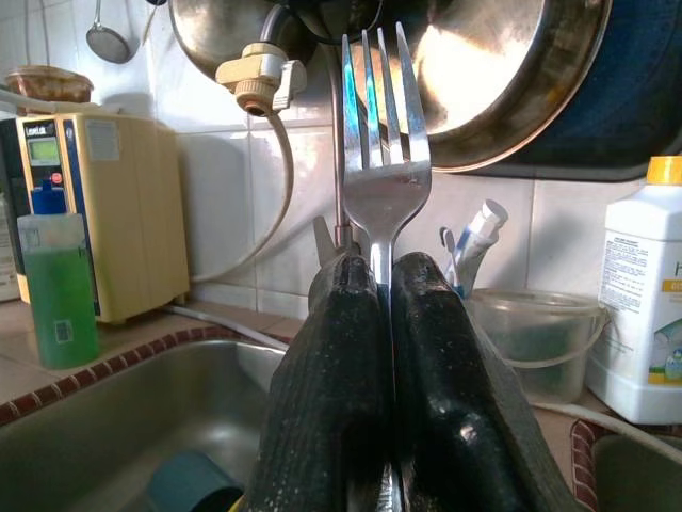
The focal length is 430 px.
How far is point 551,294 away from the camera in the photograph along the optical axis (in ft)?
1.498

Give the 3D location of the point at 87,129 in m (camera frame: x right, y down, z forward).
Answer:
(-0.308, -0.145, 0.517)

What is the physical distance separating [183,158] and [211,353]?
1.029 feet

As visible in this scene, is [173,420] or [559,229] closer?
[559,229]

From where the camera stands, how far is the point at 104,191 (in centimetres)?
53.9

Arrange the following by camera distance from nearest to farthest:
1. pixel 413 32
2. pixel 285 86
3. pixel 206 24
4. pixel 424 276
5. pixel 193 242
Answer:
pixel 424 276
pixel 285 86
pixel 413 32
pixel 206 24
pixel 193 242

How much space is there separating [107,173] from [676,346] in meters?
0.627

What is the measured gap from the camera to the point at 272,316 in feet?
2.125

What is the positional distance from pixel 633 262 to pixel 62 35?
0.939 metres

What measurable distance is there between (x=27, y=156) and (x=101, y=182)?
0.417ft

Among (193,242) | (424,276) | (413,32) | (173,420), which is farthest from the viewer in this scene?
(193,242)

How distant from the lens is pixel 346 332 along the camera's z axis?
65mm

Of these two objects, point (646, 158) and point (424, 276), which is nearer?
point (424, 276)

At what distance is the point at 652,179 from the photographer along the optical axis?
14.23 inches

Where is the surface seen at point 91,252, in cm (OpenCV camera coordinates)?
(-31.3, 0.3, 53.3)

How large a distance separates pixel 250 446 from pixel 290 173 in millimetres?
362

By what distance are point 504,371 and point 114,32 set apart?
82.1 cm

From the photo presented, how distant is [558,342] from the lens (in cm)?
37.7

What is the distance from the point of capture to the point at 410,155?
0.126 m

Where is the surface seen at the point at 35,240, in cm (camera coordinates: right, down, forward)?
(-32.6, -0.9, 45.4)

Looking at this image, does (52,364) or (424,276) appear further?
(52,364)

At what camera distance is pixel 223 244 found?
674mm

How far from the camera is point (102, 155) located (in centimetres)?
53.4
